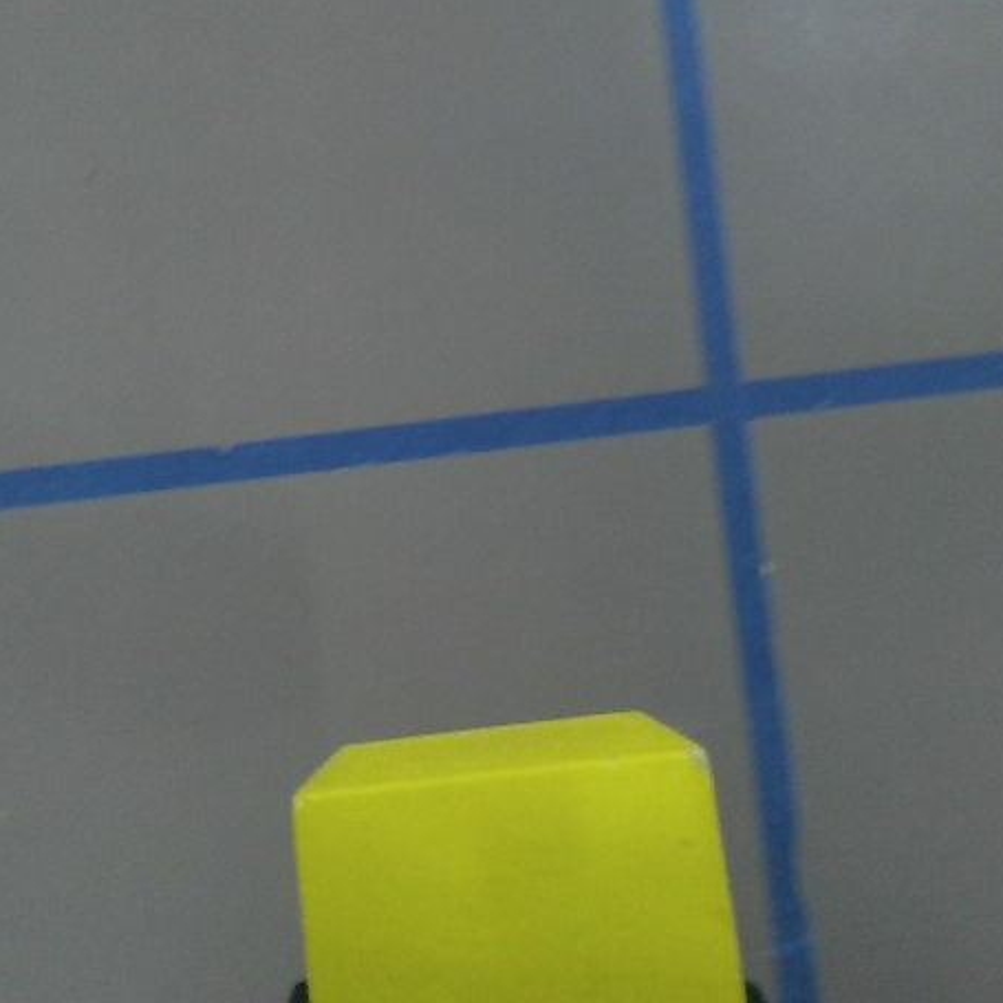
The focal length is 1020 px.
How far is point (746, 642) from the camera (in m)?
0.266
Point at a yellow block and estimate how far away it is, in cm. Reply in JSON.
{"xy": [525, 860], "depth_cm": 13.0}
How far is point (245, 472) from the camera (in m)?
0.270
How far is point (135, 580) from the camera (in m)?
0.265
